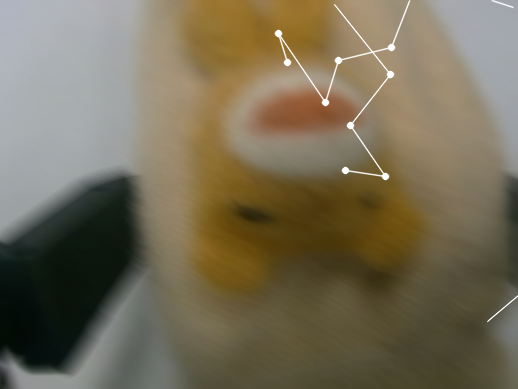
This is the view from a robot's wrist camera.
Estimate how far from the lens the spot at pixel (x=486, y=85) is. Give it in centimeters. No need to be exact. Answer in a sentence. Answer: The spot at pixel (x=486, y=85) appears at a camera distance of 12 centimeters.
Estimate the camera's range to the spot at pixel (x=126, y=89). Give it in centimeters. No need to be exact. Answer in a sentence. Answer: From the lens, the spot at pixel (x=126, y=89) is about 13 centimeters away.
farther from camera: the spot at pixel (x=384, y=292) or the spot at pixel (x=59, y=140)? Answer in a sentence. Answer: Looking at the spot at pixel (x=384, y=292) and the spot at pixel (x=59, y=140), the one further back is the spot at pixel (x=59, y=140).
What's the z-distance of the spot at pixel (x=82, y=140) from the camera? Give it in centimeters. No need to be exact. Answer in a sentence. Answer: The spot at pixel (x=82, y=140) lies at roughly 12 centimeters from the camera.
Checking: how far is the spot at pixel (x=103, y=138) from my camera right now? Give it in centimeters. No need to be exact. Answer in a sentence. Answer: The range from the camera to the spot at pixel (x=103, y=138) is 12 centimeters.
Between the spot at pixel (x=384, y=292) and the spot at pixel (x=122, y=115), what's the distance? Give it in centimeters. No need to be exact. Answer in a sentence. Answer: A string stretched from the spot at pixel (x=384, y=292) to the spot at pixel (x=122, y=115) would measure 10 centimeters.
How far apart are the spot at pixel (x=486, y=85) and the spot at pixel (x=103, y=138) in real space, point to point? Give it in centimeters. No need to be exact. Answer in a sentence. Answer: The spot at pixel (x=486, y=85) and the spot at pixel (x=103, y=138) are 14 centimeters apart.
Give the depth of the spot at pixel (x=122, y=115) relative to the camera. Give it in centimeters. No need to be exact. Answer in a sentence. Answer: The distance from the camera to the spot at pixel (x=122, y=115) is 13 centimeters.
